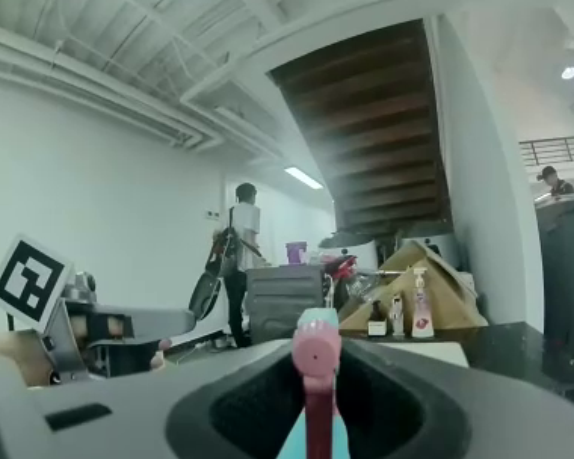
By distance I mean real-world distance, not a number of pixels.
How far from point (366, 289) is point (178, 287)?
1.963 metres

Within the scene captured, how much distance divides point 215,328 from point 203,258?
0.799 meters

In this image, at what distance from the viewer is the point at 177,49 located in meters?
1.457

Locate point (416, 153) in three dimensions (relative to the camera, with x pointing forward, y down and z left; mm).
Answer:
(1949, -763, -1253)

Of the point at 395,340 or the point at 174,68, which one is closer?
the point at 395,340

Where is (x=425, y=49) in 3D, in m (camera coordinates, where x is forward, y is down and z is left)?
(1.246, -1.381, -0.990)

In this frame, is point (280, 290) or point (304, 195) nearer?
point (280, 290)

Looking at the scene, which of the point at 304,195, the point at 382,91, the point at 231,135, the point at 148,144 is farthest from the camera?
the point at 304,195

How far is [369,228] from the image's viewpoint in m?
2.767

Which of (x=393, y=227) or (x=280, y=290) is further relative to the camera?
(x=393, y=227)

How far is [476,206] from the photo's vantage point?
1315 millimetres

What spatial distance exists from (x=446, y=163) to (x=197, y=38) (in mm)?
2716

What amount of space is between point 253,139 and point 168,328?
2.559 metres

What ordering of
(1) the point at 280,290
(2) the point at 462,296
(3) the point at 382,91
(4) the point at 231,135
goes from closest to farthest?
1. (2) the point at 462,296
2. (1) the point at 280,290
3. (3) the point at 382,91
4. (4) the point at 231,135

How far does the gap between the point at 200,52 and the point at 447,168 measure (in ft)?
8.672

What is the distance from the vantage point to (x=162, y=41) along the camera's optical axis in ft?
4.569

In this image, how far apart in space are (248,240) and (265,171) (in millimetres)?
1826

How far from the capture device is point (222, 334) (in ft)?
8.102

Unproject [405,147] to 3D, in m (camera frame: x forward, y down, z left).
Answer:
(1.996, -0.833, -1.162)

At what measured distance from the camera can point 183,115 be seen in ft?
6.496

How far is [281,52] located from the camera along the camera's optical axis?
139.9 centimetres

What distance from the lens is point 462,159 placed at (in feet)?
4.801

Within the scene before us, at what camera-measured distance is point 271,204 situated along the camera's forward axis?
11.837ft
